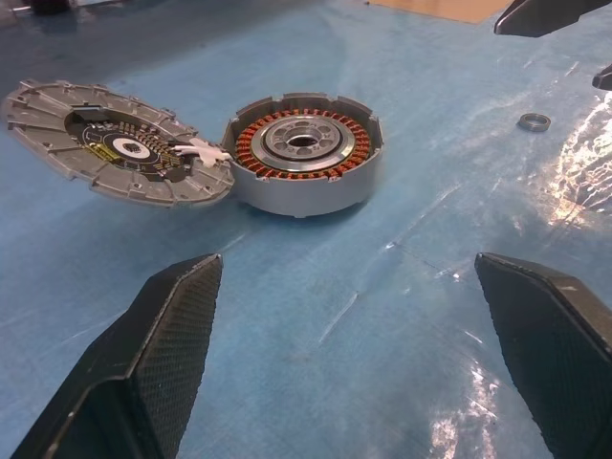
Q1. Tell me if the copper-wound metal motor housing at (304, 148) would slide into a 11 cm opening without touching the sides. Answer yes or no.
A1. Yes

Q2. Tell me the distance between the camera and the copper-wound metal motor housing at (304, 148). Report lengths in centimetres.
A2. Maybe 20.7 cm.

